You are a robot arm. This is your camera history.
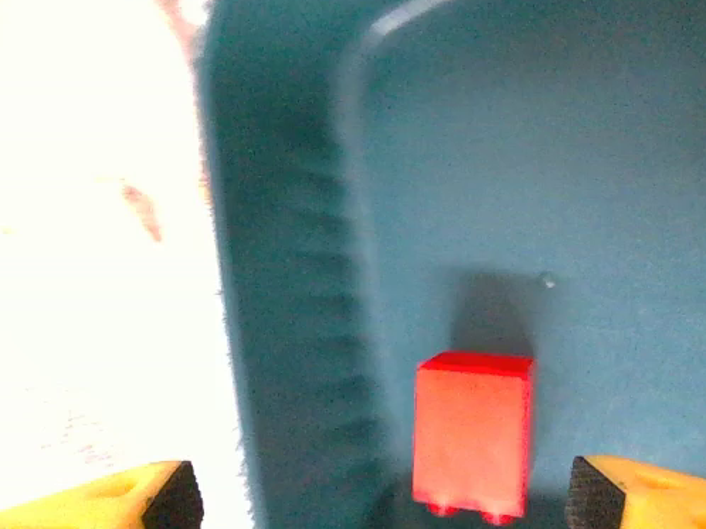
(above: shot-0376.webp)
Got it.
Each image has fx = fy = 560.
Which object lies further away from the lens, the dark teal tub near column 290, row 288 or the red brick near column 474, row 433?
The dark teal tub.
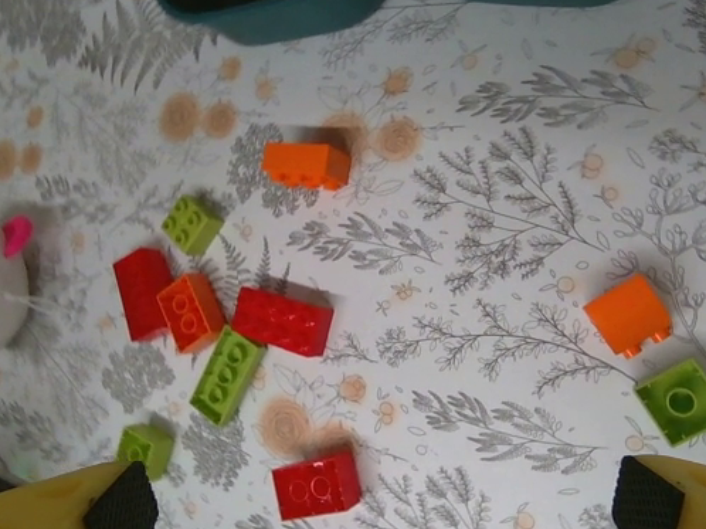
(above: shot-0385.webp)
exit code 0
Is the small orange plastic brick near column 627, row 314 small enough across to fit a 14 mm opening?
No.
